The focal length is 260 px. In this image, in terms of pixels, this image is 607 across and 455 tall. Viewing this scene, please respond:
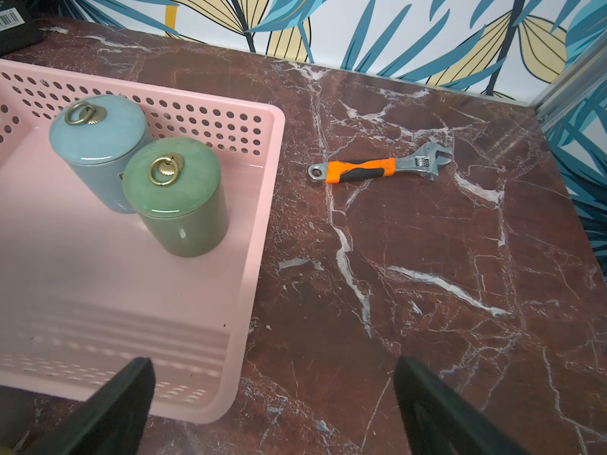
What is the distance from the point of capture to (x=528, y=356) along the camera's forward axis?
0.933ft

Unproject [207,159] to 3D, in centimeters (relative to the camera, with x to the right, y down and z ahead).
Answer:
(-8.3, -5.5, 21.1)

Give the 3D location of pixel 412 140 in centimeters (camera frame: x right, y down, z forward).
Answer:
(15.9, -12.1, 39.8)

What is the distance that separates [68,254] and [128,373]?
0.247m

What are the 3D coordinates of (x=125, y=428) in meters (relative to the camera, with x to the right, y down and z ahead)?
(-0.056, 0.059, 0.074)

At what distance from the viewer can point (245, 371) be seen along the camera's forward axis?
0.741ft

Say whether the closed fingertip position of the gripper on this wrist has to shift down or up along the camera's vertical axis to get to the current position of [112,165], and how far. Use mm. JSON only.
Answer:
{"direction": "up", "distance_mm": 100}

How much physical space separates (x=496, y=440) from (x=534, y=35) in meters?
0.575

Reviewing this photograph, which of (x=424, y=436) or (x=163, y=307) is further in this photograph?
(x=163, y=307)

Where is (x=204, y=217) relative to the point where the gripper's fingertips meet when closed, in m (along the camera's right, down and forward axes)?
(-0.075, -0.058, 0.117)

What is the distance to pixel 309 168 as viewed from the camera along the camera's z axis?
342 millimetres

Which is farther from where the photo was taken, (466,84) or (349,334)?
(466,84)

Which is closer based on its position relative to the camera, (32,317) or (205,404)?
(205,404)

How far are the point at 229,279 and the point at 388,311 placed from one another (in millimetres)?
166

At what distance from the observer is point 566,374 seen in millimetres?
283

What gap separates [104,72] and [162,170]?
320 mm

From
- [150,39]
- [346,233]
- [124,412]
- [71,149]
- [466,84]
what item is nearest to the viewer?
[124,412]

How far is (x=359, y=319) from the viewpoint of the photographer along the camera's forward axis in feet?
0.877

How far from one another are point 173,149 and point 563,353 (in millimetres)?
420

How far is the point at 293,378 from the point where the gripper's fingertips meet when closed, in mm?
156

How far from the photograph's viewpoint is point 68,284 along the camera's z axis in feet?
0.743

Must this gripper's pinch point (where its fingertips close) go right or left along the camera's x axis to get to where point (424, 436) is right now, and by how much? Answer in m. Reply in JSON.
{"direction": "right", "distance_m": 0.048}

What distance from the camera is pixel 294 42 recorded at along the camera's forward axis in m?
0.453

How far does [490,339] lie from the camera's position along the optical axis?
28.5 cm

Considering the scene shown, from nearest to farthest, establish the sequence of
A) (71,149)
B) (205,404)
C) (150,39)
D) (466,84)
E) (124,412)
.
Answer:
(124,412) → (205,404) → (71,149) → (150,39) → (466,84)

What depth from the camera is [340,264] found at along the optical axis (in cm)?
29.0

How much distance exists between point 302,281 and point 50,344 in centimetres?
23.8
